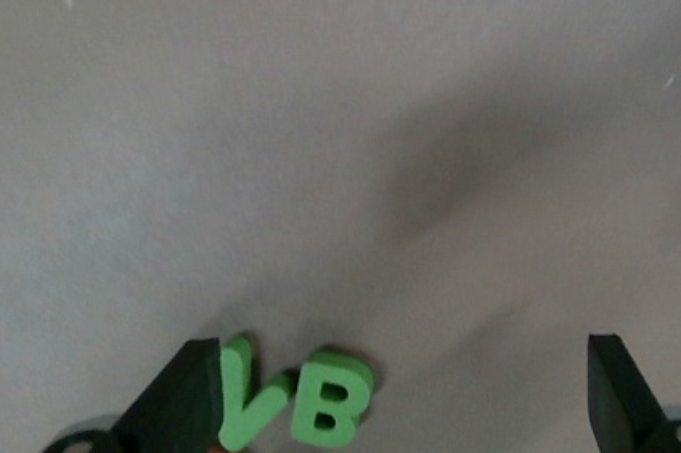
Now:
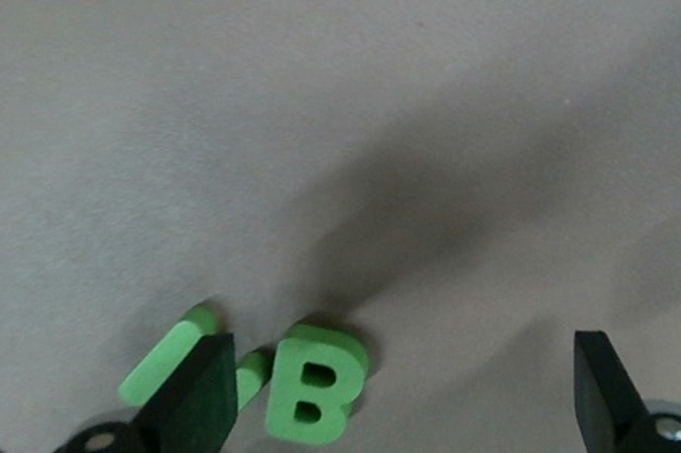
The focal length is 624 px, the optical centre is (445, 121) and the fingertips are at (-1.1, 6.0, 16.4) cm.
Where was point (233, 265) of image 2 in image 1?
[266, 293]
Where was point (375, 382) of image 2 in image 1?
[379, 397]
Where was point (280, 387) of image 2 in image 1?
[303, 401]
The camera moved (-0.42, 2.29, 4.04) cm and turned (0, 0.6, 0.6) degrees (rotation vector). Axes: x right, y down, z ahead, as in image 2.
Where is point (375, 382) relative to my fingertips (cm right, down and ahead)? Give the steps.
Match in image 1: (379, 397)
Lens distortion: small, but there's too little parallax to triangulate reliably
Depth ≈ 17.6 cm
Right of the camera = (x - centre x) · depth / focal length = (375 - 445) · 17.6 / 624 = -2.0 cm
Down from the camera = (y - centre y) · depth / focal length = (382 - 121) · 17.6 / 624 = 7.4 cm
Offset = (right, down, depth) - fingertips = (-2.0, 7.4, 17.6) - (-1.1, 6.0, 16.4) = (-0.9, 1.4, 1.2) cm
Between the fingers? maybe
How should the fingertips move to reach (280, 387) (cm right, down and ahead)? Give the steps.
Match in image 1: (303, 401)
Lens distortion: small
Without the rotation = (303, 401) rotated by (0, -0.6, -0.6) degrees = (299, 403)
Disparity in x = 299 - 280 = 19 px
Pixels from centre = 299 - 445 = -146 px
Depth = (focal length · move right - pixels from centre · move ahead) / disparity = (624 · (-0.42) - (-146) · 4.04) / 19 = (-262.08 - (-589.84)) / 19 = 327.76 / 19 = 17.3 cm
Right of the camera = (x - centre x) · depth / focal length = (280 - 445) · 17.3 / 624 = -4.6 cm
Down from the camera = (y - centre y) · depth / focal length = (387 - 121) · 17.3 / 624 = 7.4 cm
Offset = (right, down, depth) - fingertips = (-4.6, 7.4, 17.3) - (-1.1, 6.0, 16.4) = (-3.5, 1.4, 0.9) cm
Between the fingers? maybe
